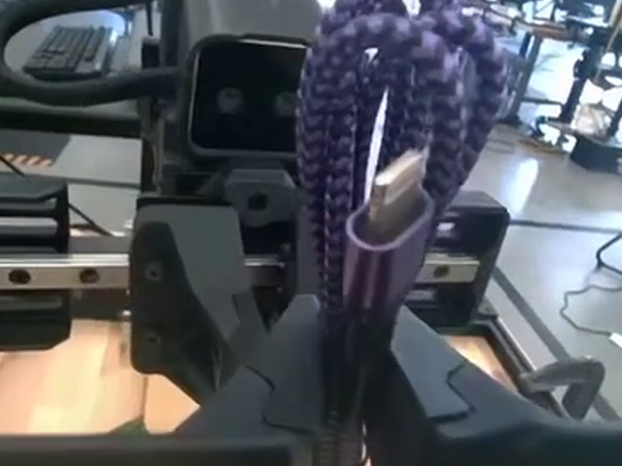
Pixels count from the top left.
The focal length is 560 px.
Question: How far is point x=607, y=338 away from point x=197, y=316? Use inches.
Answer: 98.8 in

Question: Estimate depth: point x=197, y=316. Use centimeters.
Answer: 14.7 cm

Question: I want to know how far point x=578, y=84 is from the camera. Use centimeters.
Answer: 443.0 cm

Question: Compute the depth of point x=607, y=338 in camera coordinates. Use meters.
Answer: 2.300 m

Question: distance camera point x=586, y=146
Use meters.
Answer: 4.172 m

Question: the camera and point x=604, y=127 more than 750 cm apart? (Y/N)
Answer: N

